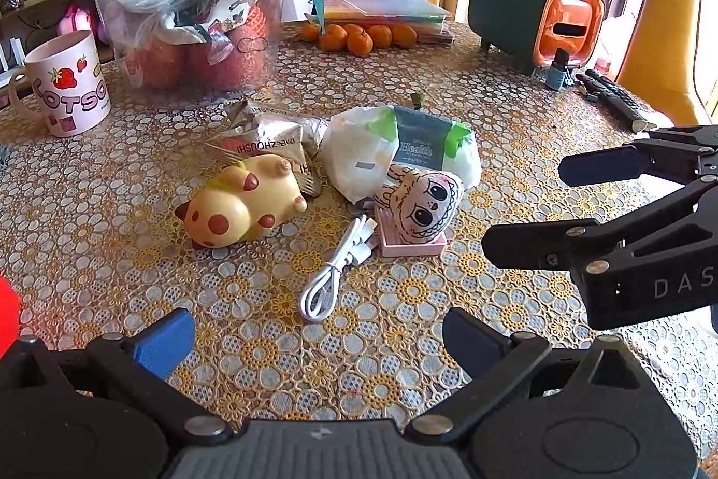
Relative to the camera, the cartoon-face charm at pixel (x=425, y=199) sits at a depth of 9 inches.
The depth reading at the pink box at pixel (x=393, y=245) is 9 inches.
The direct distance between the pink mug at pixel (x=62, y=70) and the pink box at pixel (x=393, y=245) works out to 13 inches.
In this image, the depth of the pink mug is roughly 12 inches.
